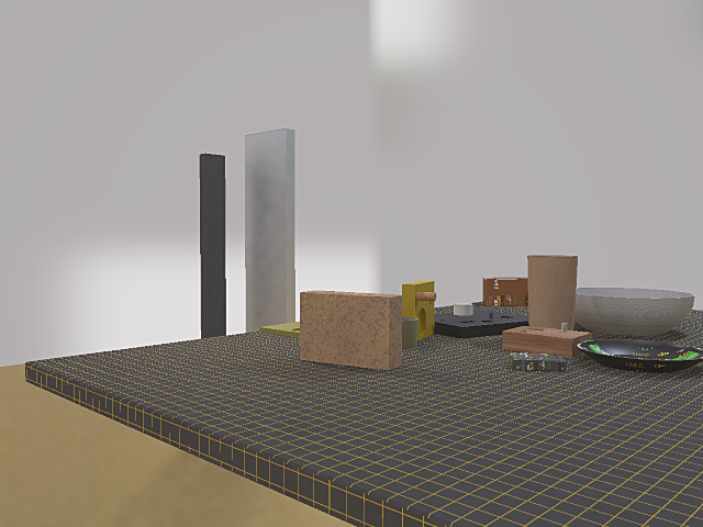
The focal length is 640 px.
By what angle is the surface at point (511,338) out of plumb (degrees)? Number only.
1
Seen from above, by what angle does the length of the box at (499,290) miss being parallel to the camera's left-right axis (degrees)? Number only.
0
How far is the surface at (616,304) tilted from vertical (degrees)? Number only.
8
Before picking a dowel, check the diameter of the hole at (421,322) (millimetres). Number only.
50
